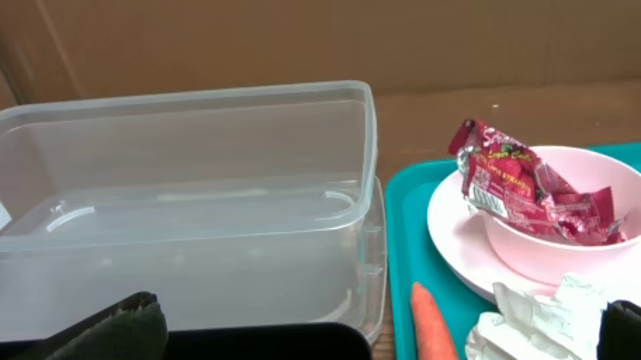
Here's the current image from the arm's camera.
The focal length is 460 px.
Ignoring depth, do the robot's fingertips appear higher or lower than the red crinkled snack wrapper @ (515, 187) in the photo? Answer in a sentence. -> In the photo, the robot's fingertips appear lower than the red crinkled snack wrapper @ (515, 187).
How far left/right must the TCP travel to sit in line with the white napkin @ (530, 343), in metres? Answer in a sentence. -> The left/right displacement of the white napkin @ (530, 343) relative to the tool tip is 0.077 metres right.
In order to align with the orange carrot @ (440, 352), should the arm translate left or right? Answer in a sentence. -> To reach the orange carrot @ (440, 352), the hand has to go right.
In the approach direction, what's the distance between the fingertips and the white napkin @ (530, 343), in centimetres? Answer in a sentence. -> Moving straight along its axis, the tool tip reaches the level of the white napkin @ (530, 343) after 10.0 centimetres.
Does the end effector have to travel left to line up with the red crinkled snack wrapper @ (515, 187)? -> no
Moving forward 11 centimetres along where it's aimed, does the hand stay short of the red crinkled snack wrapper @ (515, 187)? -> yes
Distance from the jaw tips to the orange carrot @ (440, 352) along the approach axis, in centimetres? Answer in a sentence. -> In the pointing direction, the distance still to close between the jaws and the orange carrot @ (440, 352) is 10.4 centimetres.
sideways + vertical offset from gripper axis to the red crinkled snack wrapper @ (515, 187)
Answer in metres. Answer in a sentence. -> In the gripper frame, pointing the fingers straight at the red crinkled snack wrapper @ (515, 187) calls for a shift of 0.094 metres right and 0.091 metres down.
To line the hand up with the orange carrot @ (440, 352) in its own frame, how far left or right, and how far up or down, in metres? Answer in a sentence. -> In the gripper's own frame, pointing the fingers straight at the orange carrot @ (440, 352) calls for a shift of 0.031 metres right and 0.131 metres down.
